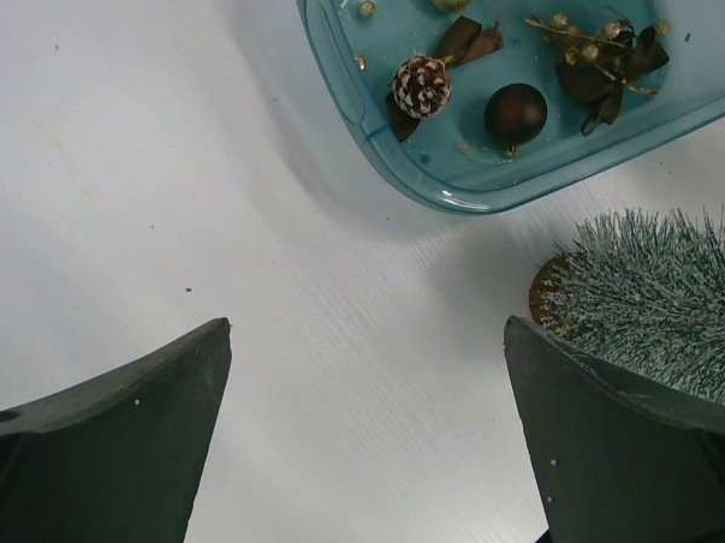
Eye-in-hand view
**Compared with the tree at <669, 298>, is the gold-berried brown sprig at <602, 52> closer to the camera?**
Nope.

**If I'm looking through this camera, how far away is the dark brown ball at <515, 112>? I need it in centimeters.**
34.8

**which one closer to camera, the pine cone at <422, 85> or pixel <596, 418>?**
pixel <596, 418>

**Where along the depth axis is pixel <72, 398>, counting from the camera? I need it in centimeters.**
8.6

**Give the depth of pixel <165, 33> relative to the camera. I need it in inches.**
13.4

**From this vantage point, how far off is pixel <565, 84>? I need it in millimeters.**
390

